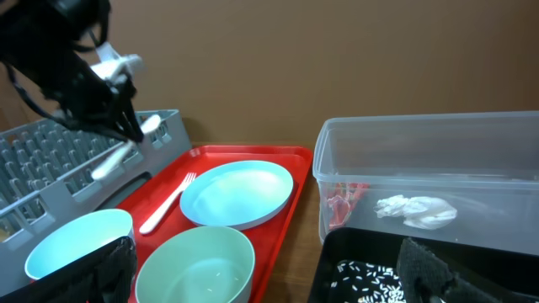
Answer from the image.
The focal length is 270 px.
Prompt: How far is the fingertip position from the blue plate near (237, 196)?
Response: Roughly 36.7 cm.

Prompt: am i left of the white plastic fork near (146, 228)
Answer yes or no.
Response: No

Prompt: How far ahead, along the approach direction, is the white plastic fork near (146, 228) from the gripper fingers?
Response: The white plastic fork near (146, 228): 25.0 cm.

